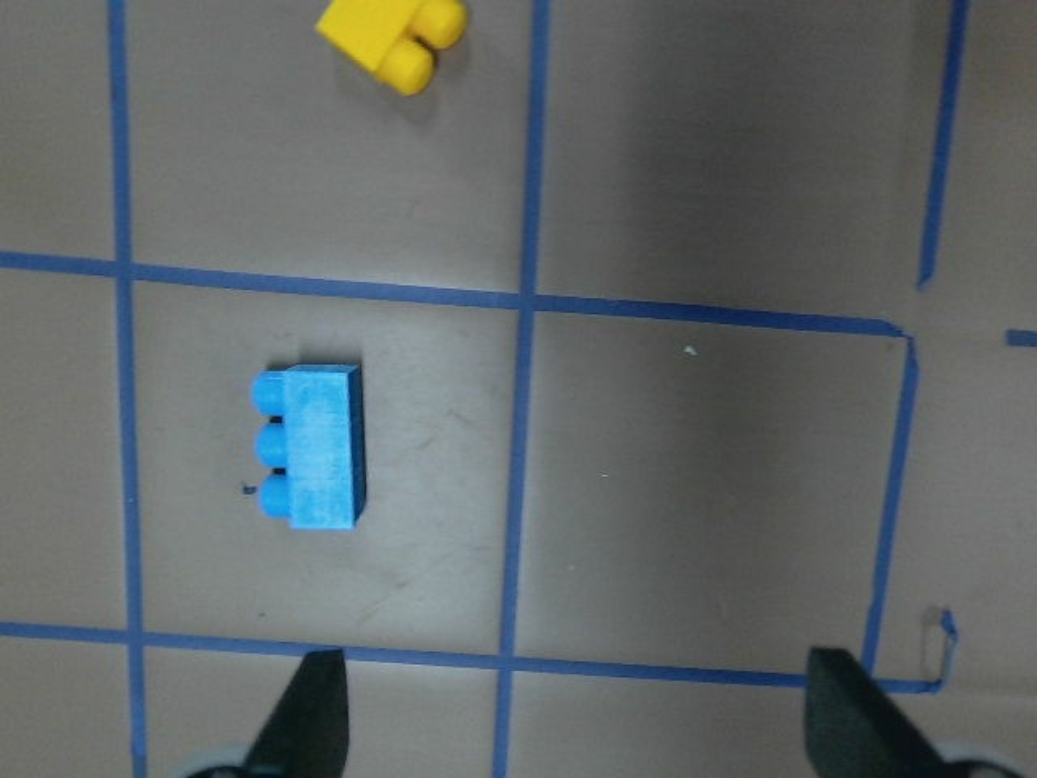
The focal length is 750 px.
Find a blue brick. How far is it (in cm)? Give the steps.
Location: (316, 446)
Edges: (306, 364), (311, 529)
Apparent size = √((311 − 306)² + (529 − 364)²) = 165 px
Physical size ≈ 9.8 cm
Distance from the camera = focal length × physical size / apparent size = 750 × 9.8 / 165 = 44.5 cm
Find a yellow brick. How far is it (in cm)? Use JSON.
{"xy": [397, 33], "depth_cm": 39.8}
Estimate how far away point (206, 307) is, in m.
0.451
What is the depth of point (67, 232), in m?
0.441
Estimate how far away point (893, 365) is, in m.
0.467
